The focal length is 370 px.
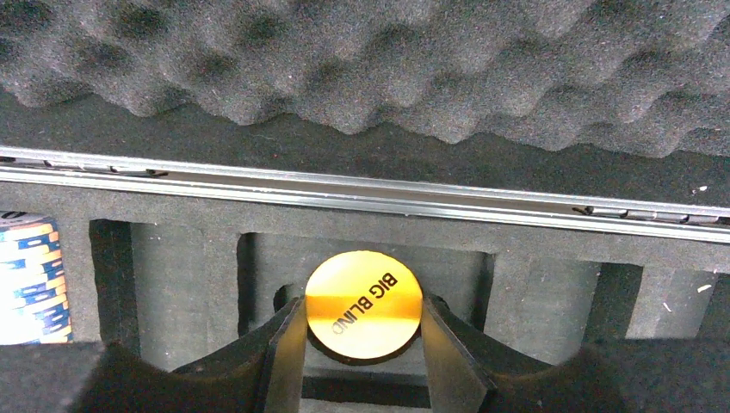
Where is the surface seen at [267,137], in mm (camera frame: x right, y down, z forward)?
(-34, -24, 120)

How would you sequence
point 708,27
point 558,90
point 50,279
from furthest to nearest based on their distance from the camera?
point 50,279 → point 558,90 → point 708,27

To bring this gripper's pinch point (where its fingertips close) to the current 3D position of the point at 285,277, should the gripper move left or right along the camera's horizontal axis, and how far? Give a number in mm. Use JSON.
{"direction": "left", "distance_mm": 32}

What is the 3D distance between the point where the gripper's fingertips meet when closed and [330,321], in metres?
0.016

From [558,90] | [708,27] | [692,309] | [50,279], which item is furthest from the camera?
[692,309]

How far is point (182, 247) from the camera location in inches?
6.00

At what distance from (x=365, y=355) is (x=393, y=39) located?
119 millimetres

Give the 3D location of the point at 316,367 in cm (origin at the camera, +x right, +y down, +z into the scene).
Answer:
(-2.3, 6.6, 15.7)

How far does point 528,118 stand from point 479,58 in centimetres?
3.1

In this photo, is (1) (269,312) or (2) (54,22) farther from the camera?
(1) (269,312)

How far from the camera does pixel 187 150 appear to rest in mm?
117

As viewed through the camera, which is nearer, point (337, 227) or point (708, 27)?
point (708, 27)

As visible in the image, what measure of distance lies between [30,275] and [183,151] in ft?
0.230

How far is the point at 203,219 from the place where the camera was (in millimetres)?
128

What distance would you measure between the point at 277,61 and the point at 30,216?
107 mm

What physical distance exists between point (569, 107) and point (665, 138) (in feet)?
0.108

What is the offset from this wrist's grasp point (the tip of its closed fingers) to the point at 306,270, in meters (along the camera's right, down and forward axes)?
(-0.023, -0.013, 0.000)

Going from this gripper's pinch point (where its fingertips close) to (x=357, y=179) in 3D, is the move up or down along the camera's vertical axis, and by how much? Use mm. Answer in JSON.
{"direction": "up", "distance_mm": 46}

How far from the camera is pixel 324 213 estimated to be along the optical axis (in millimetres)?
127

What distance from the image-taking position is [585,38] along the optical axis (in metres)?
0.092

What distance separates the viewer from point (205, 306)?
0.160 meters

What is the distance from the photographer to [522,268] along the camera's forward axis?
0.131 metres

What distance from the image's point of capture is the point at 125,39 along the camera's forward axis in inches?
3.85

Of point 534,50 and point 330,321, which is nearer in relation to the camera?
point 534,50

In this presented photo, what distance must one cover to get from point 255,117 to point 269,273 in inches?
2.42

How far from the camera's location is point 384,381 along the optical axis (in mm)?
158

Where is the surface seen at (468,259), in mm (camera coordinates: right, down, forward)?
(37, 18, 143)
